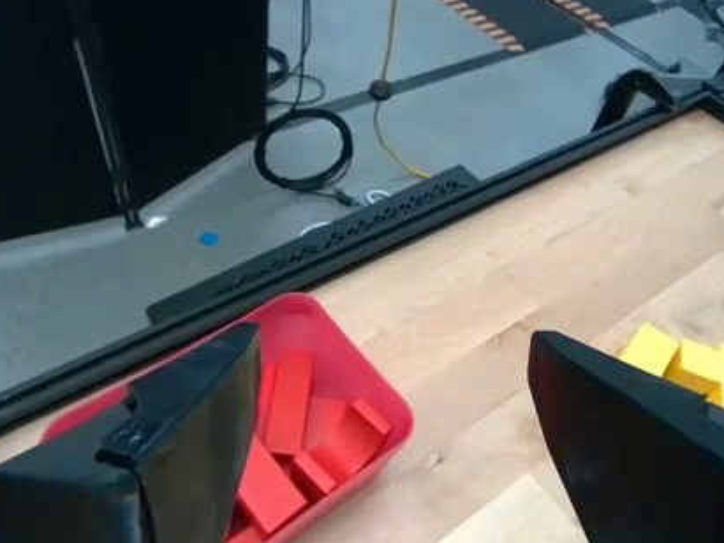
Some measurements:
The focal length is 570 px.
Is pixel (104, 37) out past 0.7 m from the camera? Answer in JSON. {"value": true}
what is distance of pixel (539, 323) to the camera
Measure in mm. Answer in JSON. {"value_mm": 481}
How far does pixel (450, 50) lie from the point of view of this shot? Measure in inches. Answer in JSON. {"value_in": 91.5}
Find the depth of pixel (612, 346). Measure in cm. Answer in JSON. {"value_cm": 47.6}
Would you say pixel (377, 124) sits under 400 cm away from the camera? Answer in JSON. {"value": true}
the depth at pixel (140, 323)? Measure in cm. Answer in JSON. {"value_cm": 138.4}
